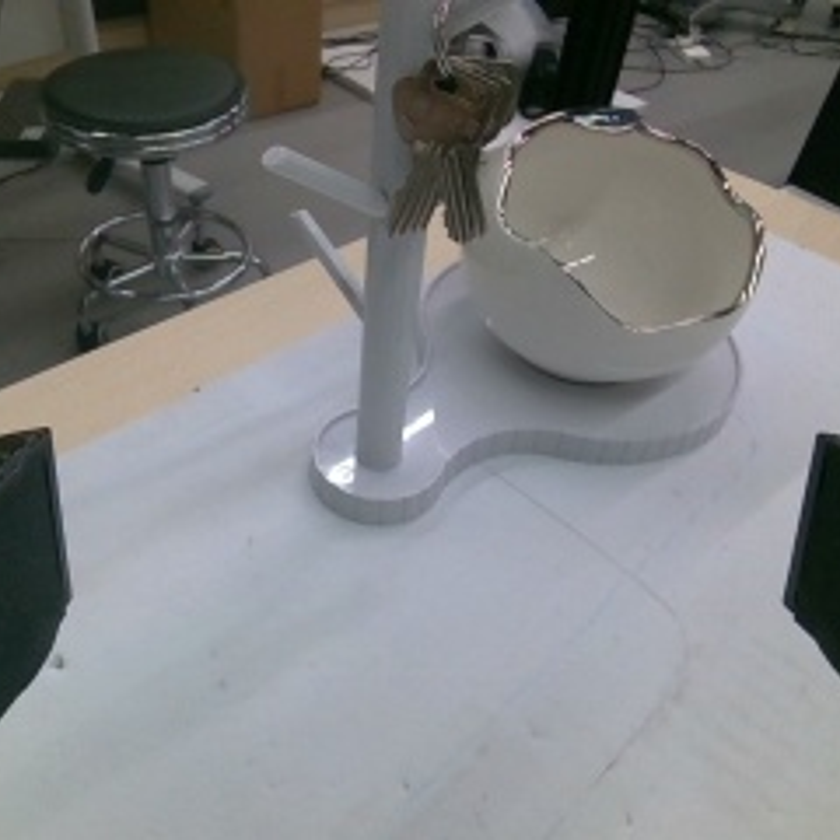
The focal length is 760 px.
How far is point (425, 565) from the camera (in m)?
0.304
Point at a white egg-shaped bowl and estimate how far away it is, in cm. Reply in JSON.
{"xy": [614, 260], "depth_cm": 39.2}
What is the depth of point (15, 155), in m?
1.936
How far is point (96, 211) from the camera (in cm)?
177.5
